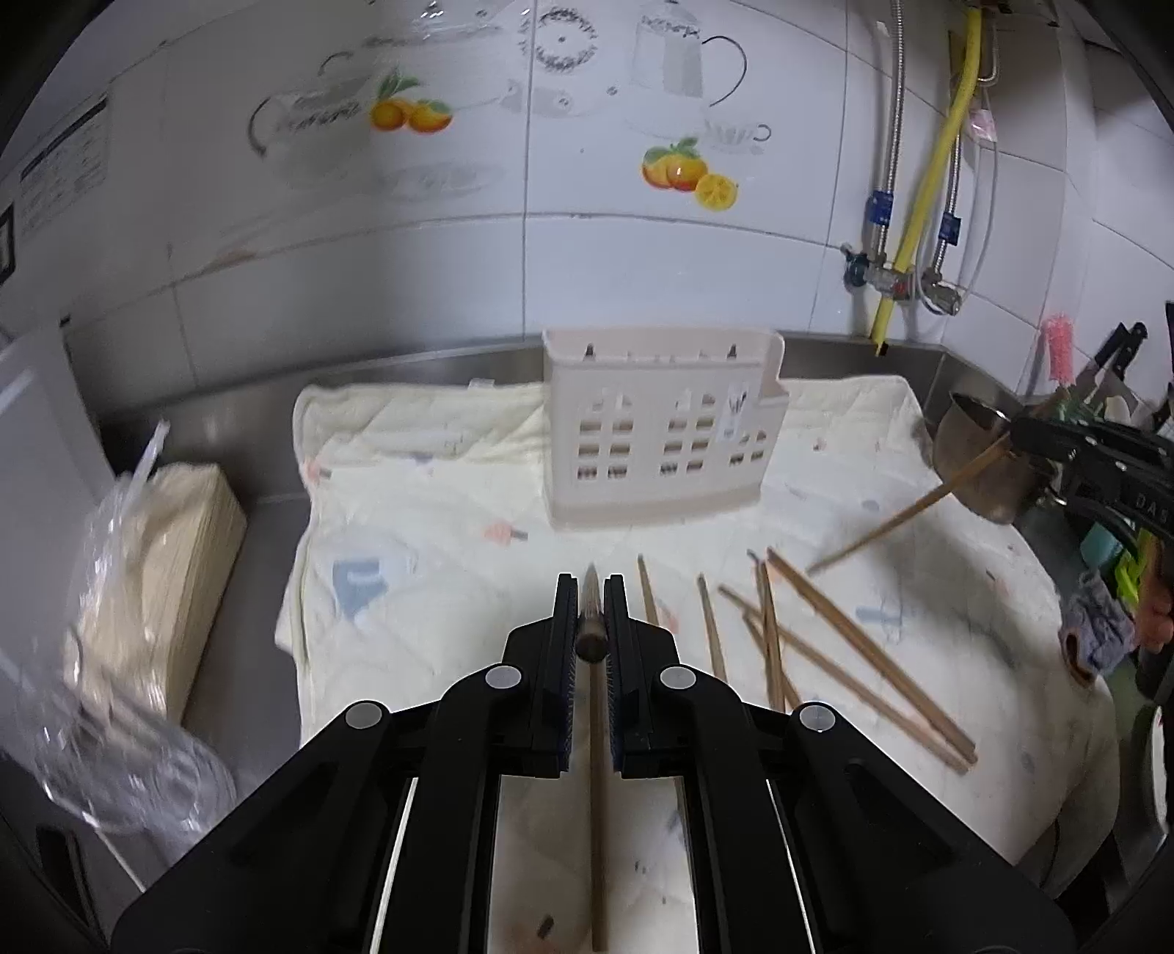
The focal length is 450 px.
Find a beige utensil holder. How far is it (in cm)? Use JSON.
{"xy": [660, 434], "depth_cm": 31.4}
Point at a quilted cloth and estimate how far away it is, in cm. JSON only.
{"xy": [412, 514], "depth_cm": 34.3}
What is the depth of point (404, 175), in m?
0.274
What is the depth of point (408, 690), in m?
0.232
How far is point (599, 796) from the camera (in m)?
0.192
